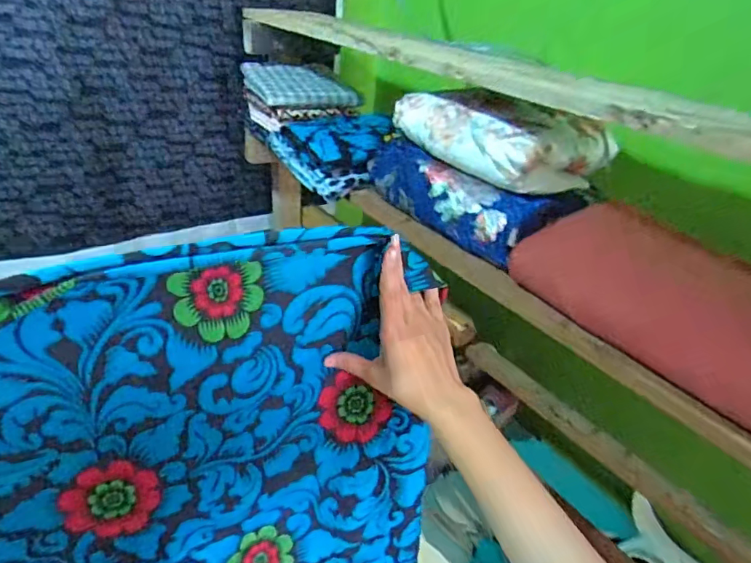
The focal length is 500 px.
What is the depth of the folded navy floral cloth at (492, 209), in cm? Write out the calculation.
Edges: (385, 137), (587, 204)
True span ≈ 30.8 cm
Apparent span = √((587 - 385)² + (204 - 137)²) = 213 px
Distance = focal length · true span / apparent span = 500 · 30.8 / 213 = 72.3 cm
